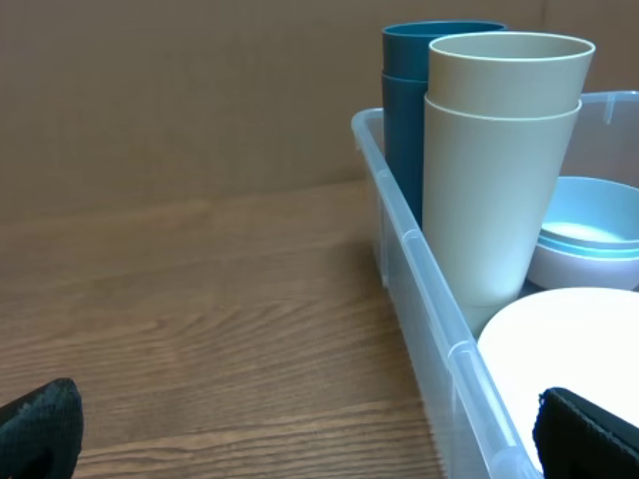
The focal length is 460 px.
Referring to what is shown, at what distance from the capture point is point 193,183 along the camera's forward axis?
60.6 centimetres

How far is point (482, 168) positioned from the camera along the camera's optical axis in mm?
273

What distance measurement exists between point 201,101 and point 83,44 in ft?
0.460

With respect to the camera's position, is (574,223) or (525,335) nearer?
(525,335)

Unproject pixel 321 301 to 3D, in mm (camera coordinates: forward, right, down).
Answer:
(403, 2, 54)

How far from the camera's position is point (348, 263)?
0.457 m

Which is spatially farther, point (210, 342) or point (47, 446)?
point (210, 342)

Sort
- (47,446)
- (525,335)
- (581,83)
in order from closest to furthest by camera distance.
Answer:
(47,446) < (581,83) < (525,335)

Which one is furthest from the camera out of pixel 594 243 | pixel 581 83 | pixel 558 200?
pixel 558 200

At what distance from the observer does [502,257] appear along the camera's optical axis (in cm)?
31.1

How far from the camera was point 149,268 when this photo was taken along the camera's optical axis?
468 mm

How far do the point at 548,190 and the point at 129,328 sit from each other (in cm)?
33.6

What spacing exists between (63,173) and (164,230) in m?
0.163

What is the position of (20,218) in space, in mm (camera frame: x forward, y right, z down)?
(594, -390, -27)

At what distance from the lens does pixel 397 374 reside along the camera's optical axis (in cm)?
32.5

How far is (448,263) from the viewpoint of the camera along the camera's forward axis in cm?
32.2

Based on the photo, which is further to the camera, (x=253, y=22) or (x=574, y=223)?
(x=253, y=22)

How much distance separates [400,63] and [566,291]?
0.659 feet

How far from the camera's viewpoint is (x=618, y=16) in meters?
0.578

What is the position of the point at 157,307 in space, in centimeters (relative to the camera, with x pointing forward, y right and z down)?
(41.1, -14.5, 6.1)

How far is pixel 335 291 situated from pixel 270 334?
0.075 metres

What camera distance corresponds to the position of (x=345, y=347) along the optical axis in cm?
35.3

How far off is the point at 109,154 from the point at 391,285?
0.400m
